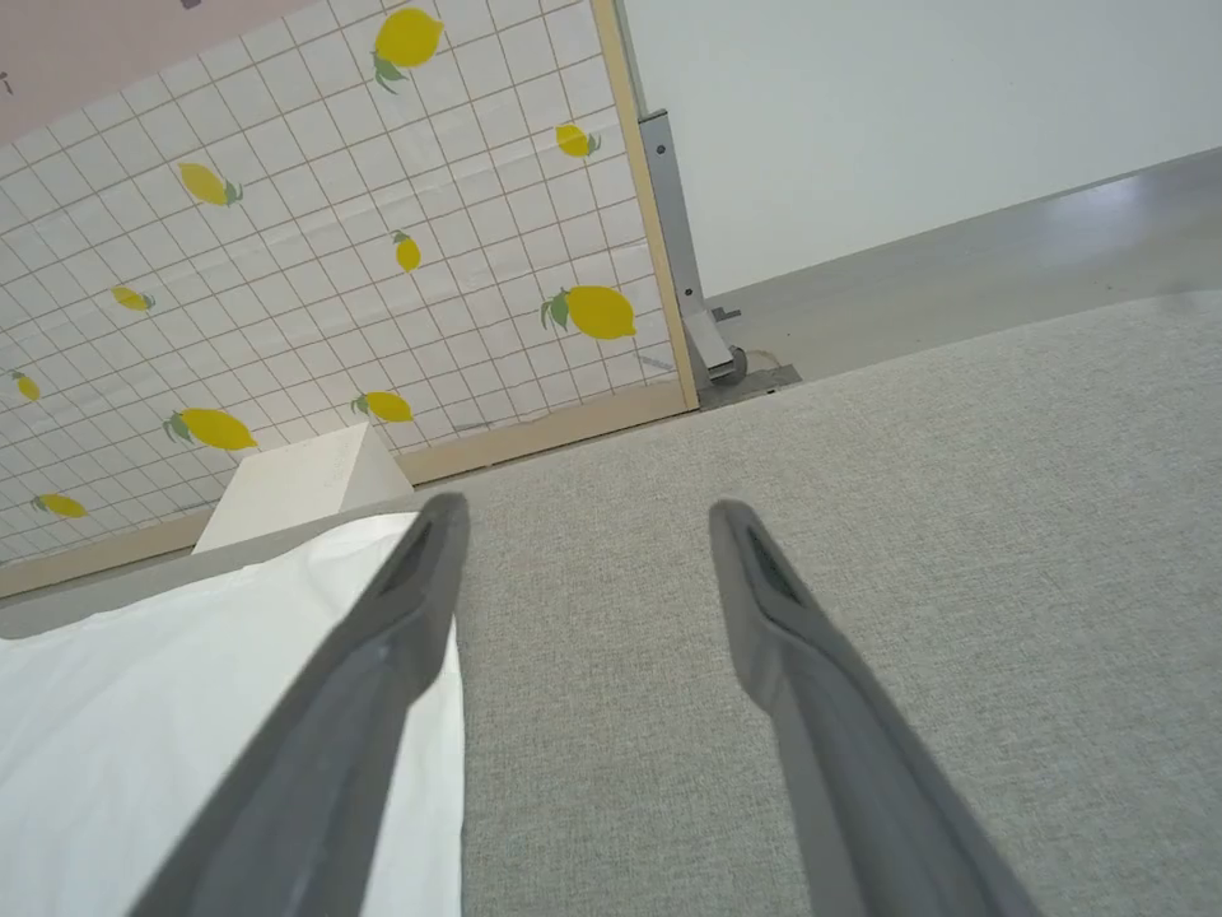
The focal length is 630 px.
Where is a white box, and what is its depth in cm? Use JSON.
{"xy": [301, 490], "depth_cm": 85.6}
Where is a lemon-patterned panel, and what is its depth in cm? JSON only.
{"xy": [326, 254], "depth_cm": 77.5}
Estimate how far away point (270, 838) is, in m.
0.055
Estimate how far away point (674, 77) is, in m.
0.815
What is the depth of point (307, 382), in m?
0.891
